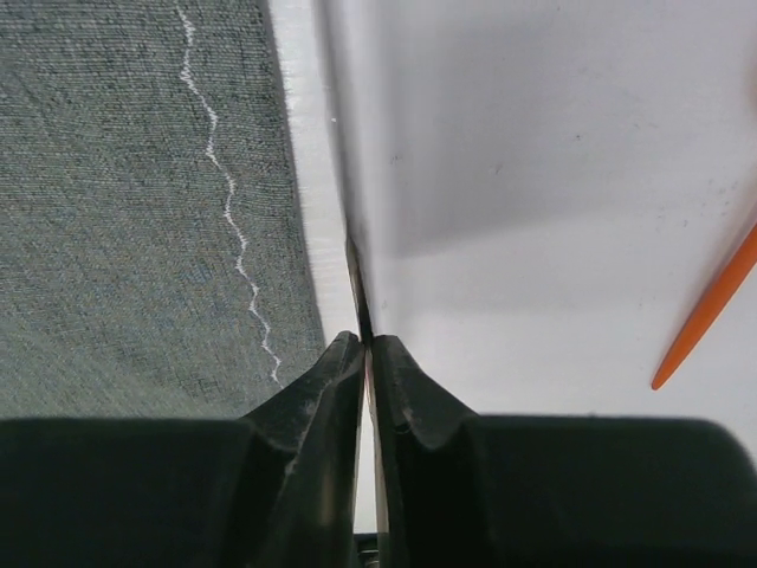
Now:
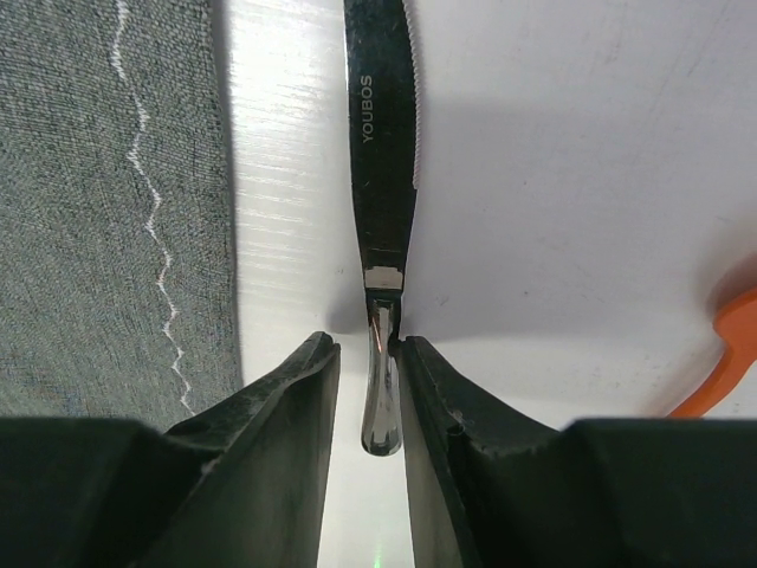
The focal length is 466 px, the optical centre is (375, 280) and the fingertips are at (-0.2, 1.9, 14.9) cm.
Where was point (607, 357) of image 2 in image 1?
[669, 193]
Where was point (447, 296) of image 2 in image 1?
[500, 163]
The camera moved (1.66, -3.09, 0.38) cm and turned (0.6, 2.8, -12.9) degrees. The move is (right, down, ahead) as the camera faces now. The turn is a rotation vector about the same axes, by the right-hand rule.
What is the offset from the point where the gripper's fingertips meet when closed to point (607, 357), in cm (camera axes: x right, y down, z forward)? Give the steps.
In image 1: (669, 193)
Lens distortion: small
With the camera's turn undone = (669, 193) rotated by (-0.6, -2.8, 12.9) degrees = (649, 264)
Shift in y = 264 - 357 = -93 px
Pixels from centre = 264 - 280 = -16 px
Depth = (focal length * move down - pixels from centre * move ahead) / shift = (466 * (-3.09) - (-16) * 0.38) / (-93) = (-1439.94 - (-6.08)) / (-93) = -1433.86 / (-93) = 15.4 cm
Right of the camera = (x - centre x) * depth / focal length = (607 - 375) * 15.4 / 466 = 7.7 cm
Down from the camera = (y - centre y) * depth / focal length = (357 - 280) * 15.4 / 466 = 2.5 cm
Offset = (right, down, depth) - fingertips = (7.7, 2.5, 15.4) - (-0.2, 1.9, 14.9) = (7.9, 0.6, 0.5) cm
Would the fingertips close on that exact spot? no
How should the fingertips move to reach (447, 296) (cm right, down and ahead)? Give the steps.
In image 1: (500, 163)
Lens distortion: small
With the camera's turn undone = (500, 163) rotated by (-0.6, -2.8, 12.9) degrees = (498, 197)
Shift in y = 197 - 296 = -99 px
Pixels from centre = 197 - 280 = -83 px
Depth = (focal length * move down - pixels from centre * move ahead) / shift = (466 * (-3.09) - (-83) * 0.38) / (-99) = (-1439.94 - (-31.54)) / (-99) = -1408.4 / (-99) = 14.2 cm
Right of the camera = (x - centre x) * depth / focal length = (447 - 375) * 14.2 / 466 = 2.2 cm
Down from the camera = (y - centre y) * depth / focal length = (296 - 280) * 14.2 / 466 = 0.5 cm
Offset = (right, down, depth) - fingertips = (2.2, 0.5, 14.2) - (-0.2, 1.9, 14.9) = (2.4, -1.4, -0.7) cm
Would the fingertips close on that exact spot? maybe
